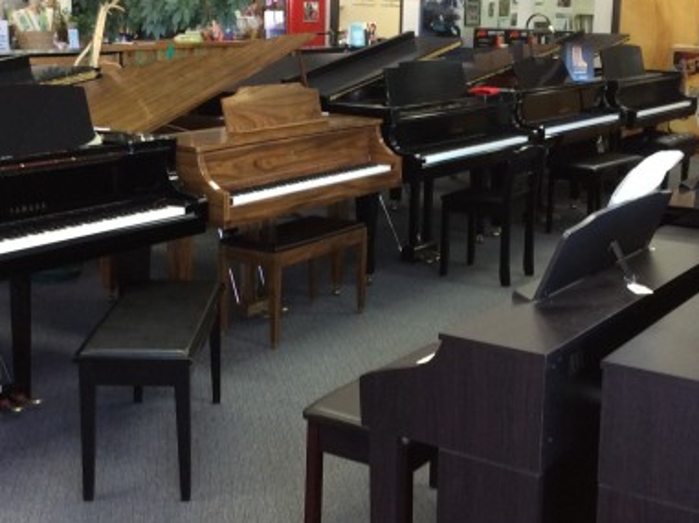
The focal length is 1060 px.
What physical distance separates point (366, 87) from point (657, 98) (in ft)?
9.30

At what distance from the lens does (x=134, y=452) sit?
3494mm

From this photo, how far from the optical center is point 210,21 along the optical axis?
4.96m

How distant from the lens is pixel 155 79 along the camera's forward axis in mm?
4640

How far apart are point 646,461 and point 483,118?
13.9 ft

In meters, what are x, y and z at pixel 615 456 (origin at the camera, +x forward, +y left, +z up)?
(1.85, -0.46, -0.34)

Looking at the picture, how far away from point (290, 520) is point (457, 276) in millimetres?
2869

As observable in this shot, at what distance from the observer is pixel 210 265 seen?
587 centimetres

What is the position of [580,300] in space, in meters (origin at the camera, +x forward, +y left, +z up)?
(2.15, -0.47, -0.08)

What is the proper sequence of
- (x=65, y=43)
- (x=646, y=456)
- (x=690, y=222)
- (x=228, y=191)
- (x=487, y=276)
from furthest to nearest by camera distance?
(x=65, y=43) > (x=487, y=276) > (x=228, y=191) > (x=690, y=222) > (x=646, y=456)

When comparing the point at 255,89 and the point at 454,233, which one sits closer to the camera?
the point at 255,89

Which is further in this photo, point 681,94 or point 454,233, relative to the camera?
point 681,94

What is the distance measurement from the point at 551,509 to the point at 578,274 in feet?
1.67

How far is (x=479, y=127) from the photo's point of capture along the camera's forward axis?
5892 millimetres

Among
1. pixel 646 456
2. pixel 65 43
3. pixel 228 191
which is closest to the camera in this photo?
pixel 646 456

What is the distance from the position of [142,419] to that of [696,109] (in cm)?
637

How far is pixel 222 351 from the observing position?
14.6 feet

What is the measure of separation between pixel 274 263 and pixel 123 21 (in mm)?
1714

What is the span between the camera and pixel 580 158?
6.63 metres

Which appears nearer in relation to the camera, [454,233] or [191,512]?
[191,512]

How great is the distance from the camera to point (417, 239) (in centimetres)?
616

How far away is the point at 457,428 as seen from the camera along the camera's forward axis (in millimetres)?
1967

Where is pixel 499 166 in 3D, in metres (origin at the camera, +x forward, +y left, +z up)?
(6.07, -0.86, 0.55)
